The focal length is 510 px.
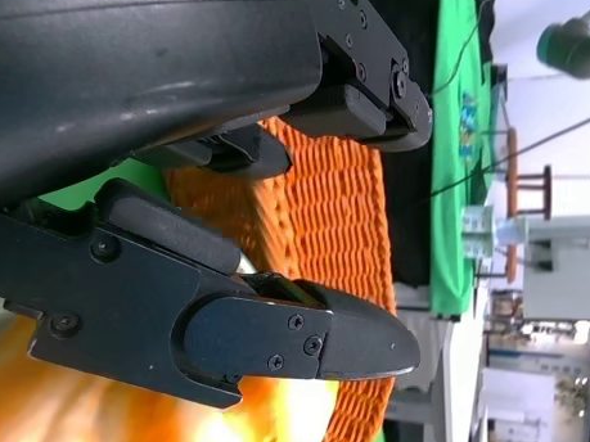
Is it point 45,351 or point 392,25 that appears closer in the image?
point 45,351

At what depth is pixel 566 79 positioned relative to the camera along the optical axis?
5.878 ft

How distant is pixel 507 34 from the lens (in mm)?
1764

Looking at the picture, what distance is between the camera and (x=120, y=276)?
0.08 m

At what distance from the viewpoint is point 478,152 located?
3.596ft

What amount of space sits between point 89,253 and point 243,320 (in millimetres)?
28

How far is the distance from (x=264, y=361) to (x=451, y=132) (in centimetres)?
80.3

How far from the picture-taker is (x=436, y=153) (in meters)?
0.84

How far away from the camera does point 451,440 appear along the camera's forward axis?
1.19m

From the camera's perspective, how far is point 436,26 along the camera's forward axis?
751 mm

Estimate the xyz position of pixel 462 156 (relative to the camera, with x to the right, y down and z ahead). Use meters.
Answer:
(0.302, -0.117, 0.893)

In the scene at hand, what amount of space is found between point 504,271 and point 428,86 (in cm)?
47.4

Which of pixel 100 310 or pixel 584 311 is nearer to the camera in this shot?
pixel 100 310

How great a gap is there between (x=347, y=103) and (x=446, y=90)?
751 mm

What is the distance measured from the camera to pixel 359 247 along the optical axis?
42.6 cm

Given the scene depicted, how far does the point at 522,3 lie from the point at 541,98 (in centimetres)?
37.3

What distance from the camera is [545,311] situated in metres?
1.21

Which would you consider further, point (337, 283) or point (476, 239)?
point (476, 239)

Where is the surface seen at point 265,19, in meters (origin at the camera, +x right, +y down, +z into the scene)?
(-0.004, -0.030, 0.076)

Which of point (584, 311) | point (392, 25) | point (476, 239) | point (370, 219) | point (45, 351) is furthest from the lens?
point (584, 311)

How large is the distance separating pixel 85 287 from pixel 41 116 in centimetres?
3.1

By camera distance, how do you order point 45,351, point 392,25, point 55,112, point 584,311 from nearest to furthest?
1. point 55,112
2. point 45,351
3. point 392,25
4. point 584,311

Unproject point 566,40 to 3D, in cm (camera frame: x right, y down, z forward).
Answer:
(72.7, -48.5, 129.6)
